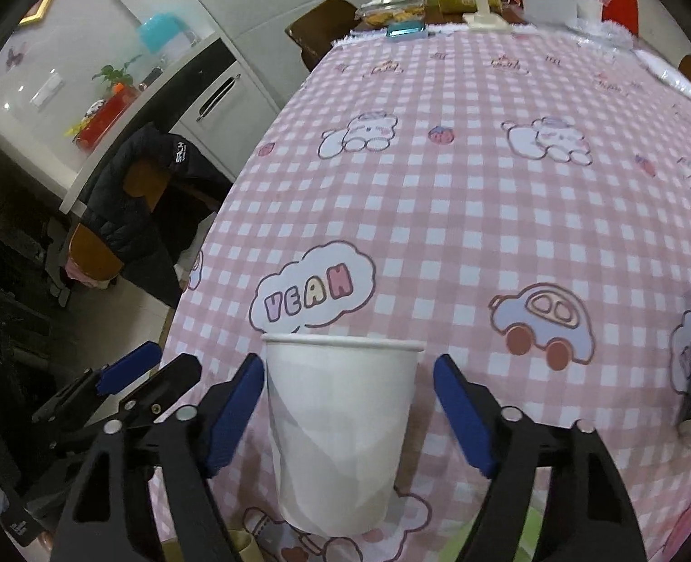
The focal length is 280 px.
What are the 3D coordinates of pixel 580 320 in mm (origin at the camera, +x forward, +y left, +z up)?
(115, -131, -22)

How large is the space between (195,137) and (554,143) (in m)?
1.081

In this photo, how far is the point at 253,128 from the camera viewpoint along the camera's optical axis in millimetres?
1085

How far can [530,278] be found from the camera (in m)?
0.137

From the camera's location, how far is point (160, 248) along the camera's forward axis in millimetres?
671

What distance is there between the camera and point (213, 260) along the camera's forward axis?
9.50 inches

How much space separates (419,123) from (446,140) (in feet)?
0.122

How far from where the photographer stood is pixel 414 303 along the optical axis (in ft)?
0.522

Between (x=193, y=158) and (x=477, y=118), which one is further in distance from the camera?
(x=193, y=158)

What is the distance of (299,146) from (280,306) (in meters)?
0.175

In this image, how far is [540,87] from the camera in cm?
18.7

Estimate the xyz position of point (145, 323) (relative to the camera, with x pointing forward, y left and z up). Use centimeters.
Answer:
(141.2, 124.6, -25.6)

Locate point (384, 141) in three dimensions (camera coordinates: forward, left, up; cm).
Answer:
(22.4, -3.4, 12.2)

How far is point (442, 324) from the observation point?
148 millimetres

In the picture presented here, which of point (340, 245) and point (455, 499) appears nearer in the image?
point (455, 499)

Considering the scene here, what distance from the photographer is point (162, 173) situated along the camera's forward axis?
649 millimetres

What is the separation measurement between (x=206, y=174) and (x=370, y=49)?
1.944 ft

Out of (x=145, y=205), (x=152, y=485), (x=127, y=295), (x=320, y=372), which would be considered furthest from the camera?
(x=127, y=295)

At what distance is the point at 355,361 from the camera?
95 mm

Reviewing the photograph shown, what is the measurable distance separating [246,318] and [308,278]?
0.189ft

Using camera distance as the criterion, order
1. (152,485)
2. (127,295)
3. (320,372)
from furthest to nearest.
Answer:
(127,295) → (152,485) → (320,372)

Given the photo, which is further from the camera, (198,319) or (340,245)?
(198,319)

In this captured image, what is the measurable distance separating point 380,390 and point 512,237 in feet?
0.410
